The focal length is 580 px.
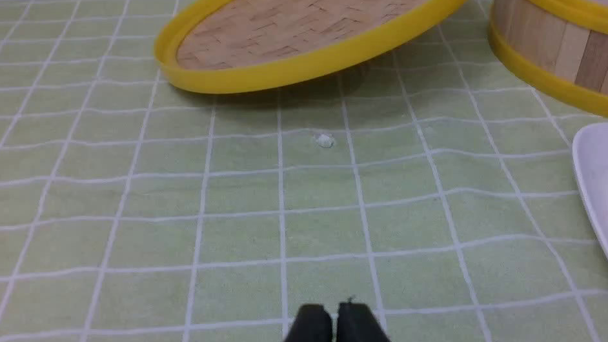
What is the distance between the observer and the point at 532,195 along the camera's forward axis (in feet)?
1.124

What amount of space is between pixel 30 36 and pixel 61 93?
0.111m

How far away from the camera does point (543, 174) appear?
357mm

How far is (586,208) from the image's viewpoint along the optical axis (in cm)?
30.2

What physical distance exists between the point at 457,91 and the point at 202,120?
0.188 m

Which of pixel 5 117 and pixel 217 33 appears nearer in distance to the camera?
pixel 5 117

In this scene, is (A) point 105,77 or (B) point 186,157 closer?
(B) point 186,157

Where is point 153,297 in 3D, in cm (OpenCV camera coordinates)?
(-7.6, 6.4, 29.5)

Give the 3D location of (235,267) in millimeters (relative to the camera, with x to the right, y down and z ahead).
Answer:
(-36, 51, 308)

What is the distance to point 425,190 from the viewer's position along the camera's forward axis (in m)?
0.347

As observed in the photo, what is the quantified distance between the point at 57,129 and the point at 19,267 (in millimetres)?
130

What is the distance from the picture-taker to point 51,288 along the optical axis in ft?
0.992

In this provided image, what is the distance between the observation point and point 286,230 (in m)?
0.328

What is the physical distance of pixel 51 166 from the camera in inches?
15.00

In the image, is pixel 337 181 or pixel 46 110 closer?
pixel 337 181

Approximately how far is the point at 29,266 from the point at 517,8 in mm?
367

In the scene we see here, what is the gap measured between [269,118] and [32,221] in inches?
6.52

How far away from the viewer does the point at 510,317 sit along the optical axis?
276 mm

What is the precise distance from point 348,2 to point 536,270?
11.49 inches

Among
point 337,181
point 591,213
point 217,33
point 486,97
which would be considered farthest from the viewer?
point 217,33

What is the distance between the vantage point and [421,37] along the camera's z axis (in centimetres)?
50.1

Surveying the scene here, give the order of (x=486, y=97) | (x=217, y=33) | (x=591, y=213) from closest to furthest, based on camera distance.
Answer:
(x=591, y=213) → (x=486, y=97) → (x=217, y=33)

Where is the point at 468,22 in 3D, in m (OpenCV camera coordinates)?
(0.146, -0.131, 0.521)
